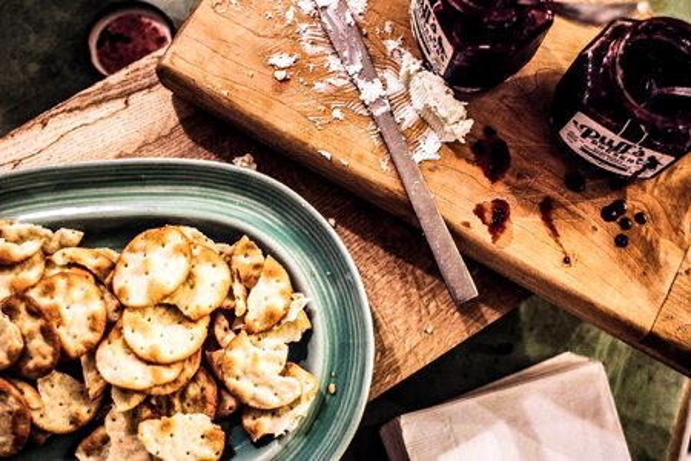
the white jar label @ (611,148) distance to camera - 52cm
point-to-point distance the white jar label @ (611,148)–the jam drip on board @ (550,225) - 6cm
the jam drip on board @ (550,225) major axis length - 4cm
